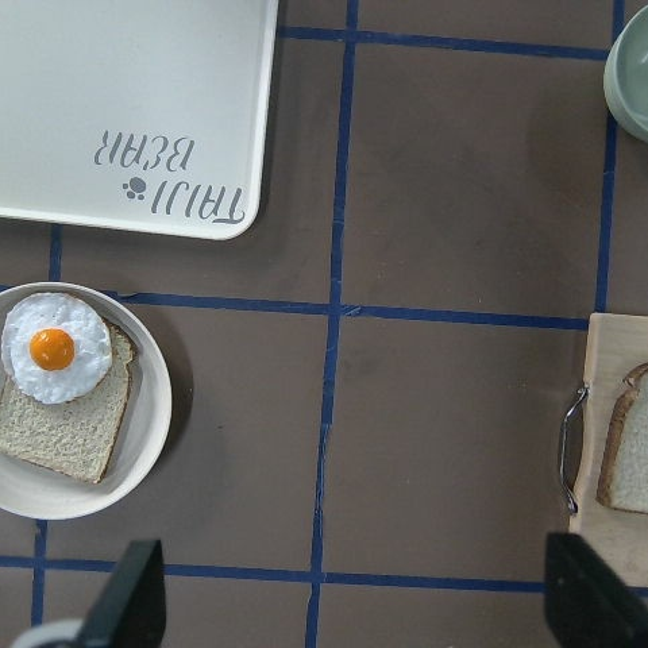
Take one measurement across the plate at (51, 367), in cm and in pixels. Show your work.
True size ≈ 19.7 cm
Edges: (51, 282), (51, 519)
Size in the image = 519 − 282 = 237 px
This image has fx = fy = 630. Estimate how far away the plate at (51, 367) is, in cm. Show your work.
Distance from the camera = focal length × true size ÷ size in the image = 630 × 19.7 ÷ 237 = 52.4 cm
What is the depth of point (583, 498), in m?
0.550
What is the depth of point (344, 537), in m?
0.556
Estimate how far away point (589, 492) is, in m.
0.550
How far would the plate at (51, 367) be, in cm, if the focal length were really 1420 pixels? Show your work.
Distance from the camera = focal length × true size ÷ size in the image = 1420 × 19.7 ÷ 237 = 118.0 cm
